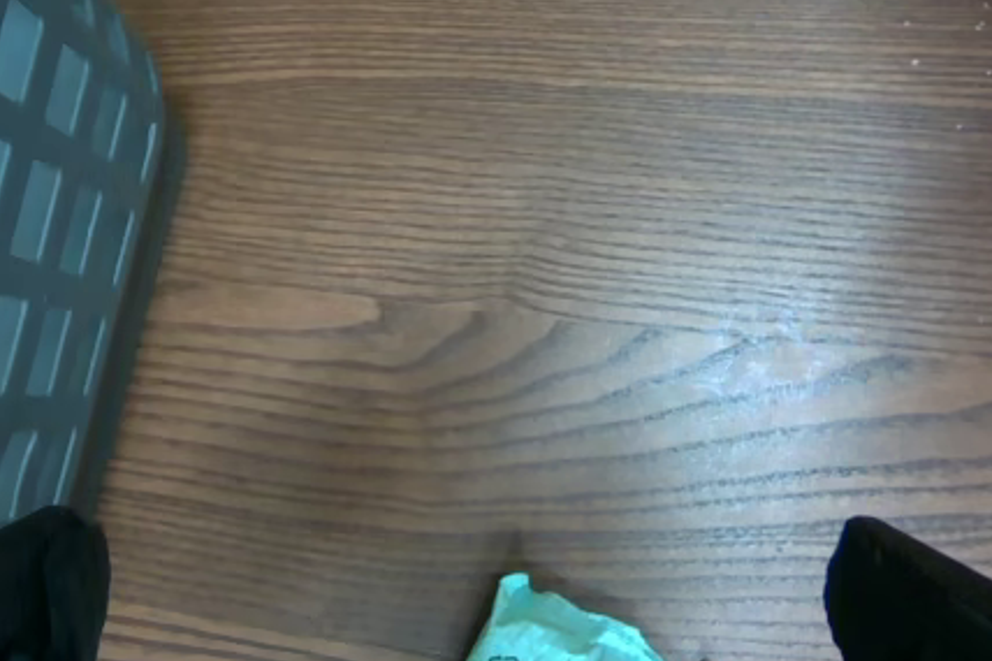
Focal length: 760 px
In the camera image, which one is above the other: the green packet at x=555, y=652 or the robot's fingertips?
the robot's fingertips
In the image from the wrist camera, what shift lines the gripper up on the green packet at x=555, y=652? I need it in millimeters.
right 30; down 133
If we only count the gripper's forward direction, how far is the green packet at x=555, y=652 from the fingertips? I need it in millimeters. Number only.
88
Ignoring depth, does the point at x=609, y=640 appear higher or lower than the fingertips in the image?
lower
